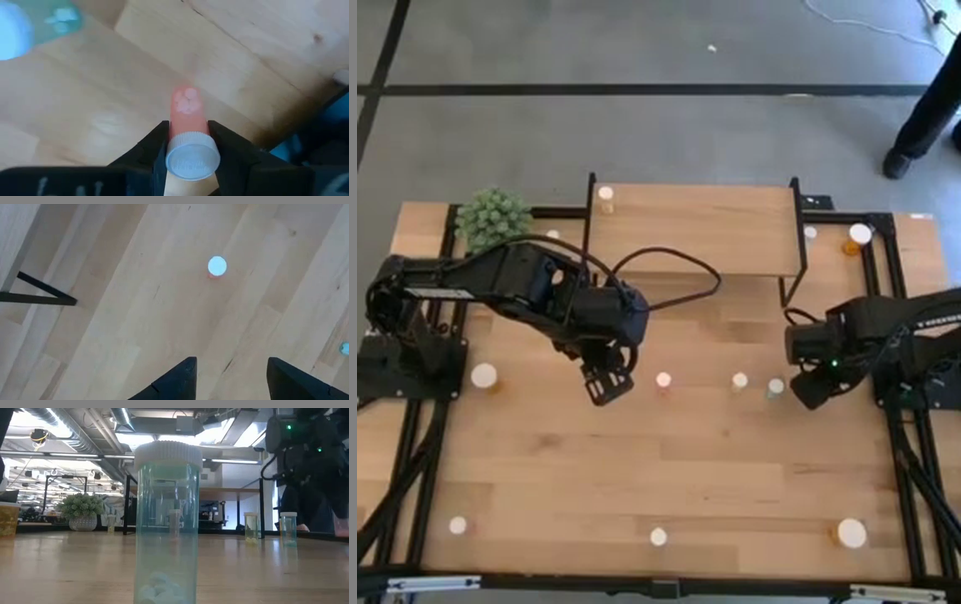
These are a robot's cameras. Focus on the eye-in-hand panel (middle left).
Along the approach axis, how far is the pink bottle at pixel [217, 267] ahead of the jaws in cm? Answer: 24.5
